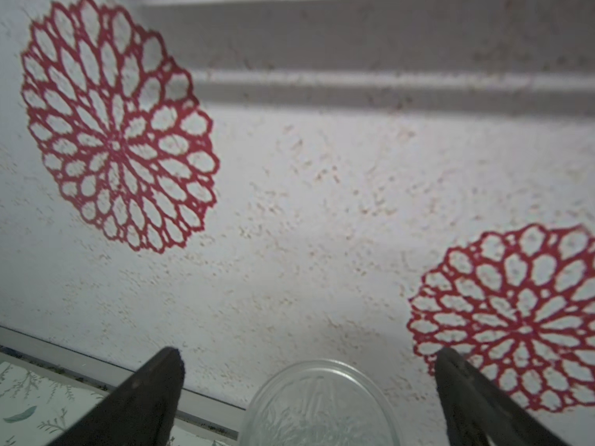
which of point (83, 398) and point (173, 1) does the camera see from farther away
[A] point (173, 1)
[B] point (83, 398)
[B]
Which one's further back, point (42, 276) or point (492, 198)?
[A] point (492, 198)
[B] point (42, 276)
[B]
what depth is point (523, 250) at
[A] 31.2 inches
[B] 3.3 inches
[C] 7.0 inches
[D] 14.8 inches
[C]
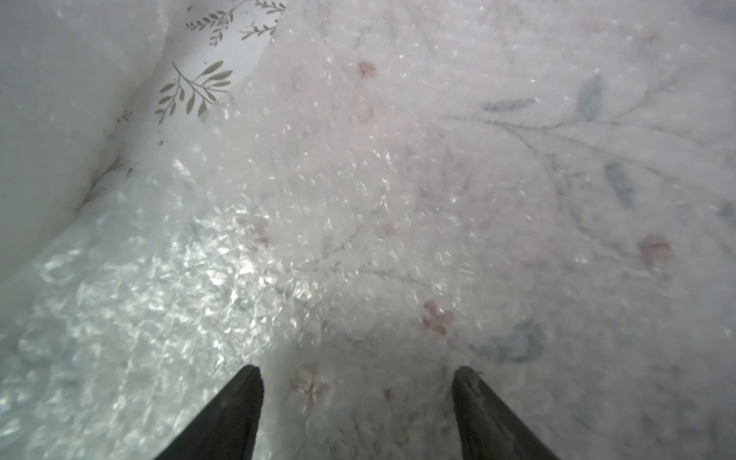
what depth is point (467, 178) at
[A] 4.8 inches
[B] 2.8 inches
[A]
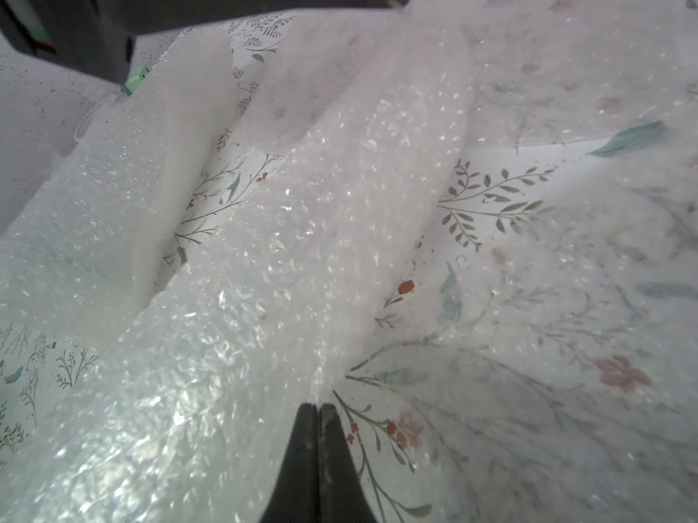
what depth is point (655, 32) at
[A] 12.9 inches
[B] 22.1 inches
[C] 7.6 inches
[D] 4.4 inches
[C]
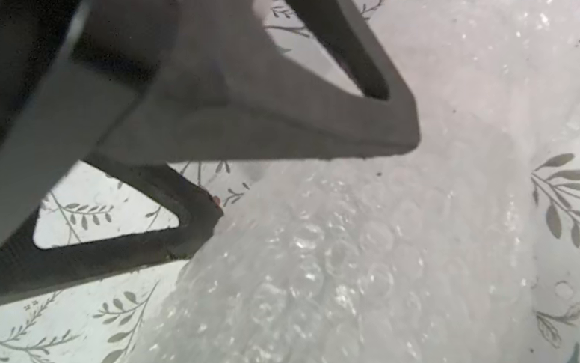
what depth is point (567, 306) at
[A] 56.9 inches
[B] 7.7 inches
[C] 29.2 inches
[D] 15.0 inches
[B]
